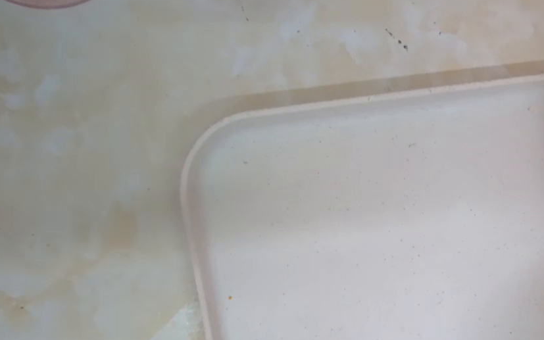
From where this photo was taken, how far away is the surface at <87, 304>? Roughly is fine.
22 cm

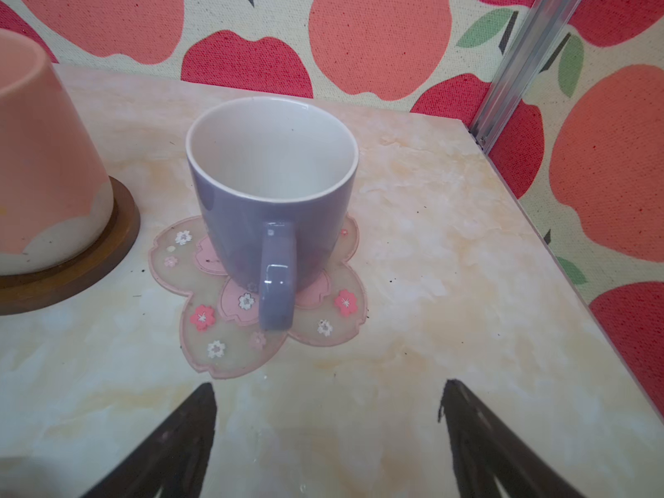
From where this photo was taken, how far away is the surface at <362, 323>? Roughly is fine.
19 cm

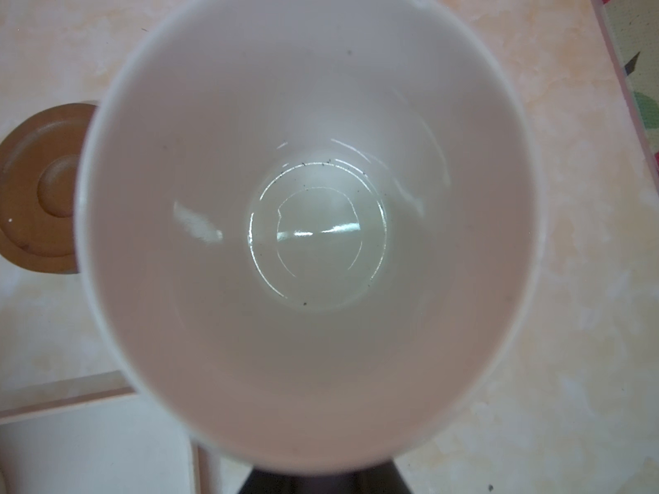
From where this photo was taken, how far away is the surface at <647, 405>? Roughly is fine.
18 cm

